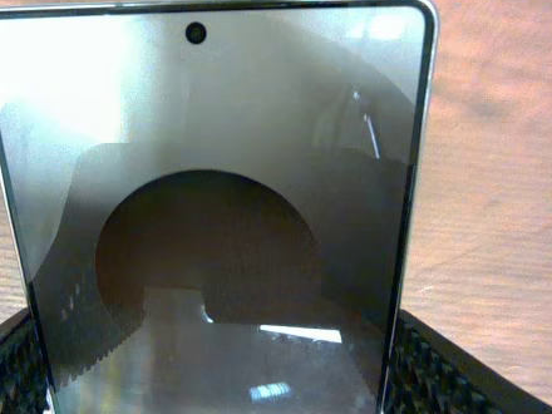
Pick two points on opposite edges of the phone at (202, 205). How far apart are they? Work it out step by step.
True span: about 7.3 cm
Edge pixels: (8, 207), (412, 203)
Span in pixels = sqrt((412 - 8)^2 + (207 - 203)^2) = 404 px
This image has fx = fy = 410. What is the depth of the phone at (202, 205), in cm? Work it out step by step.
Depth = focal length * true span / span in pixels = 410 * 7.3 / 404 = 7.4 cm
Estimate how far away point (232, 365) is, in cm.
8.2
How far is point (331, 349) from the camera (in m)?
0.080
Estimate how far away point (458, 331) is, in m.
0.191
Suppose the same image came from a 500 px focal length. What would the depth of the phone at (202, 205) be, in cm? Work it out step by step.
Depth = focal length * true span / span in pixels = 500 * 7.3 / 404 = 9.0 cm
